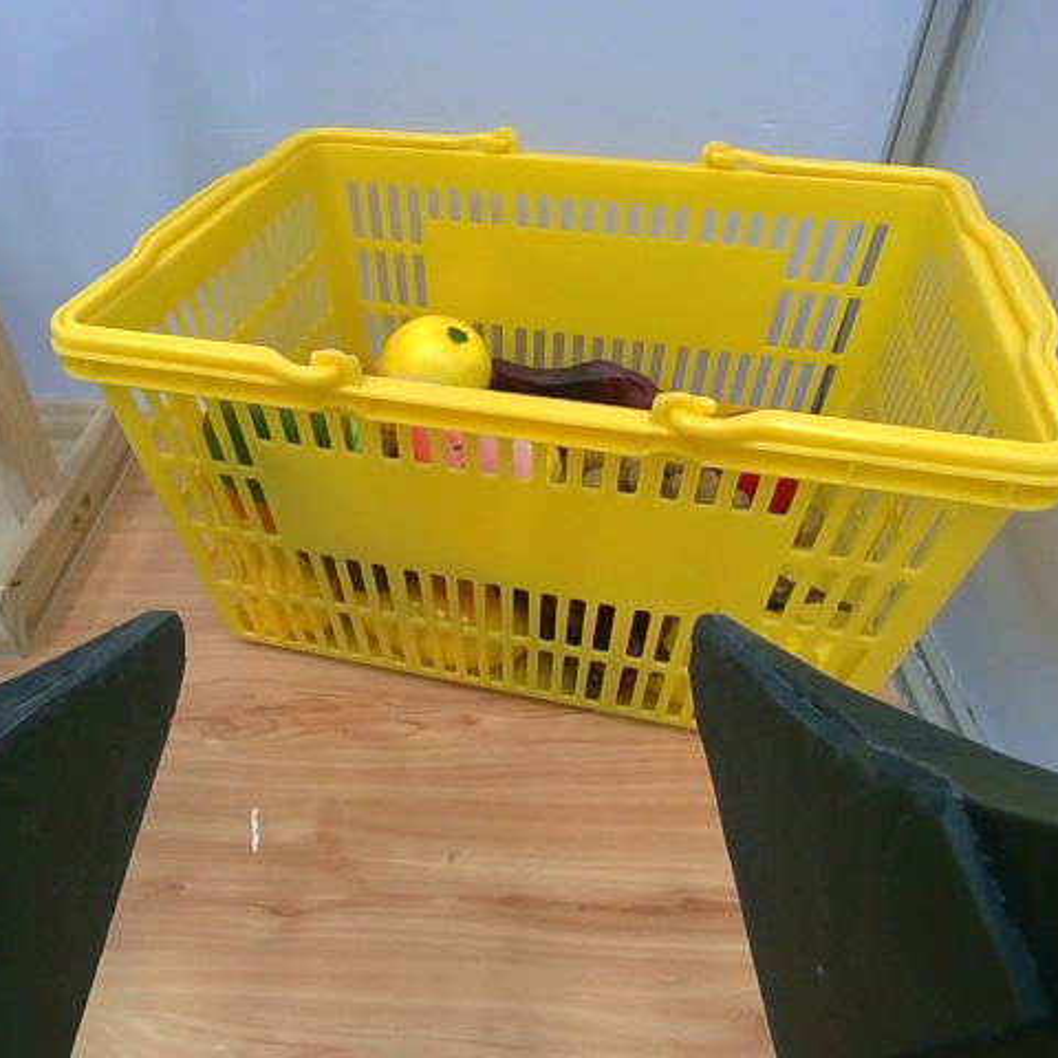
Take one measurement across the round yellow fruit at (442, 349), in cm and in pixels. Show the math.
True size ≈ 7.2 cm
Edges: (387, 343), (487, 355)
Size in pixels = √((487 - 387)² + (355 - 343)²) = 101 px
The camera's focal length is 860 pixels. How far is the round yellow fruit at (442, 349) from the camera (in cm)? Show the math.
Distance from the camera = focal length · true size / size in pixels = 860 · 7.2 / 101 = 61.3 cm
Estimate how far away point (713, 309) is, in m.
0.610
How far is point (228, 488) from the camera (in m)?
0.456
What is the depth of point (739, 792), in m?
0.124
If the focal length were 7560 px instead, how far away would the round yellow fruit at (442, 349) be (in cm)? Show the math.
Distance from the camera = focal length · true size / size in pixels = 7560 · 7.2 / 101 = 538.9 cm
